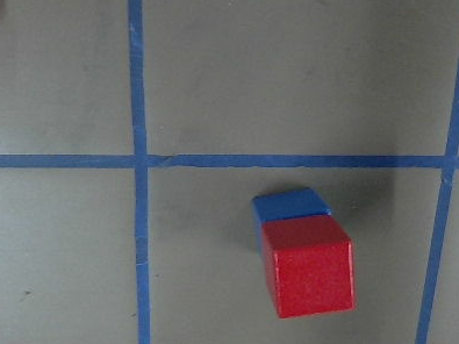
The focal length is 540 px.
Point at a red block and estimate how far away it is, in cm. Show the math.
Location: (306, 251)
Endpoints: (302, 217), (314, 313)
Apparent span = sqrt((314 - 302)**2 + (313 - 217)**2) = 97 px
True span ~ 6.4 cm
Distance = focal length * true span / apparent span = 540 * 6.4 / 97 = 35.6 cm
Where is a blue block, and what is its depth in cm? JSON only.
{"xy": [301, 202], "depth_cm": 39.0}
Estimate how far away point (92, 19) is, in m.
0.37
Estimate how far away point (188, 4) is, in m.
0.37
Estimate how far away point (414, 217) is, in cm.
42.7
